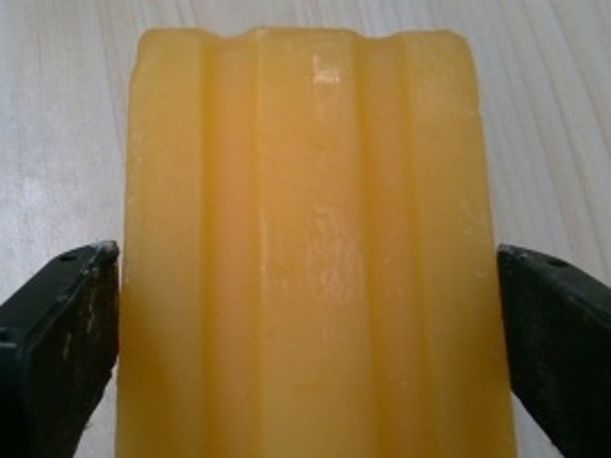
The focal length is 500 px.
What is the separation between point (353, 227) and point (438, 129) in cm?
2.4

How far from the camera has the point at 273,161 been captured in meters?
0.084

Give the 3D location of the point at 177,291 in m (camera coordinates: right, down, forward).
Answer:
(-0.021, 0.010, 0.080)

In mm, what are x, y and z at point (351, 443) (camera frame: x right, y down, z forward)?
(7, 33, 76)

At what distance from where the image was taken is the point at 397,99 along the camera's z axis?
0.090 metres

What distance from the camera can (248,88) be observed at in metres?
0.087

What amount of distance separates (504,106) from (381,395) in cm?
15.5

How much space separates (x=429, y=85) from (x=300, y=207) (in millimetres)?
32

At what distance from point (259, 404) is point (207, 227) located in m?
0.029

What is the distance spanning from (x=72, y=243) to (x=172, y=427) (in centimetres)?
11.7

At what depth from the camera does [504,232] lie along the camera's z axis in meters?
0.191

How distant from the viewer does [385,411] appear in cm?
7.9

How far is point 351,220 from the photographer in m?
0.084

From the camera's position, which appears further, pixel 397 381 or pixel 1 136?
pixel 1 136

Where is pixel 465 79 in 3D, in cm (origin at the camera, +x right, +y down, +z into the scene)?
(2.8, -2.7, 9.3)

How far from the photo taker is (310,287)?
0.080 meters

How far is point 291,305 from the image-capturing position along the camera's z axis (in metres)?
0.079

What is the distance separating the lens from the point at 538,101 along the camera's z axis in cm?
20.2

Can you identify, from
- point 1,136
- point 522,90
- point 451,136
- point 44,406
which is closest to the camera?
point 44,406

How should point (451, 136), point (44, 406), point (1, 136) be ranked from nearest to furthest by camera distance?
point (44, 406)
point (451, 136)
point (1, 136)

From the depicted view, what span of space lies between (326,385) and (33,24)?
18.5 cm

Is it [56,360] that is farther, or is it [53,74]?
[53,74]

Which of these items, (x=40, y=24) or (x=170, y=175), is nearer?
(x=170, y=175)
